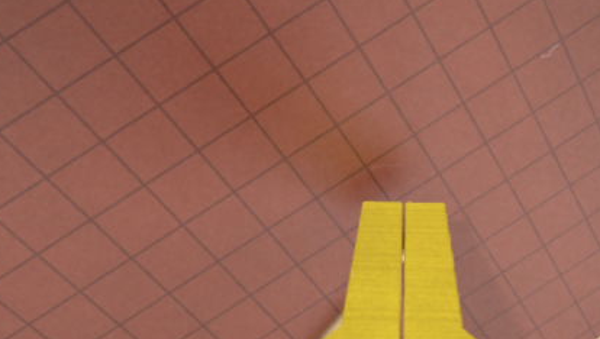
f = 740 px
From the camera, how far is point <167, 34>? Approximately 148 millimeters.
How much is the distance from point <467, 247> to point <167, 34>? Approximately 96 millimeters.
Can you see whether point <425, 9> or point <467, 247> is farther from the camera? Point <467, 247>.
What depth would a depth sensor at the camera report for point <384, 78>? Approximately 162 millimeters.
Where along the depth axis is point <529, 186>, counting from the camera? Approximately 187 millimeters.
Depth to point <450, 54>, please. Approximately 162 millimeters.
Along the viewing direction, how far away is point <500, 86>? Approximately 169 millimeters.
